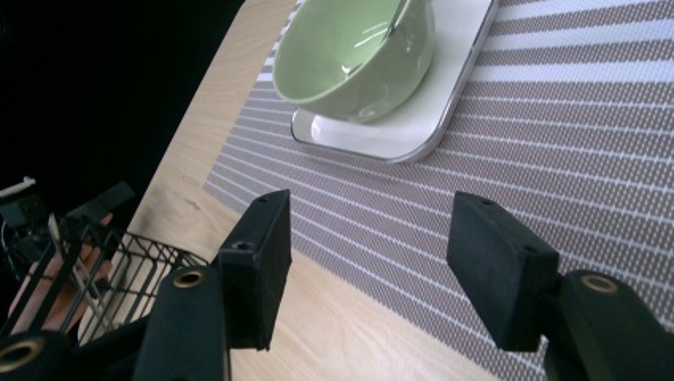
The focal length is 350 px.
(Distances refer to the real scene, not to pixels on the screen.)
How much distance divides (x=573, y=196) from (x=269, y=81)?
0.337 m

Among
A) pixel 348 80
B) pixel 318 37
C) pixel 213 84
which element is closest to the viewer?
pixel 348 80

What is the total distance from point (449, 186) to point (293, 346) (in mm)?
151

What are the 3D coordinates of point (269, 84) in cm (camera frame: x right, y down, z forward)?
(-7.8, -12.5, 40.4)

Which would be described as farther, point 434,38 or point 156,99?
point 156,99

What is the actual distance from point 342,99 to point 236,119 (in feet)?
0.852

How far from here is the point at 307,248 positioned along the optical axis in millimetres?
264

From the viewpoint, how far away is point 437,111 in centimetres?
22.5

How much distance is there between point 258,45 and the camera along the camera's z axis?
0.469 m

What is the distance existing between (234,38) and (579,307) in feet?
1.915

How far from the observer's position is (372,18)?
0.267 meters

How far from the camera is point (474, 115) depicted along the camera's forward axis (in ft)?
0.689

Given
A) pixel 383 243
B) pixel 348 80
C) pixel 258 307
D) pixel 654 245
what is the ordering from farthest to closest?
pixel 383 243 → pixel 348 80 → pixel 654 245 → pixel 258 307

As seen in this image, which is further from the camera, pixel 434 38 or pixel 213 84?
pixel 213 84

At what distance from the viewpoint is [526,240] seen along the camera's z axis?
7.4 centimetres

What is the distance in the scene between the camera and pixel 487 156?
0.195 meters

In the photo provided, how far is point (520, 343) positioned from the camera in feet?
0.248

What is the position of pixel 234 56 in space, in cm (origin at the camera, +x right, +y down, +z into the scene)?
(-15.1, -20.3, 51.4)

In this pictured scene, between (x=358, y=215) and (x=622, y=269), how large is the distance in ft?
0.475

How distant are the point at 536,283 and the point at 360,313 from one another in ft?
0.510

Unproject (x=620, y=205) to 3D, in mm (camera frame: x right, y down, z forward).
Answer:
(123, 6, 147)

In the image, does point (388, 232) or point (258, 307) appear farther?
point (388, 232)

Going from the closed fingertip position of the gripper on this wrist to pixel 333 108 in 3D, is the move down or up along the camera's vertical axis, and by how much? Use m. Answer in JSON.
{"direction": "up", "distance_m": 0.061}

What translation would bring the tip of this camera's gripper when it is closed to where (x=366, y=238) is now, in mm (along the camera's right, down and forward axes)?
(11, 23, 118)

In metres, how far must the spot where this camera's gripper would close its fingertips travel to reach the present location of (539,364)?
0.097

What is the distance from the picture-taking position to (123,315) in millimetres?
438

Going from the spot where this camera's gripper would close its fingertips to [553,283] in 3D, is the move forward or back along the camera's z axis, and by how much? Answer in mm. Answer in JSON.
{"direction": "back", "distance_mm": 42}
